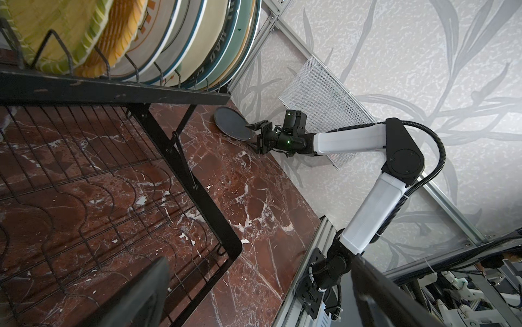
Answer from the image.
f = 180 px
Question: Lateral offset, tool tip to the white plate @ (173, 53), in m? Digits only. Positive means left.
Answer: 0.083

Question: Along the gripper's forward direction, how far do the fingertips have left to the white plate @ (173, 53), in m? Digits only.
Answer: 0.138

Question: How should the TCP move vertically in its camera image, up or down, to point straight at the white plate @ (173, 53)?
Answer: up

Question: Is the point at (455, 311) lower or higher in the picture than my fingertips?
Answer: lower

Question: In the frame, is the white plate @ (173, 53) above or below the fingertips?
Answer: above

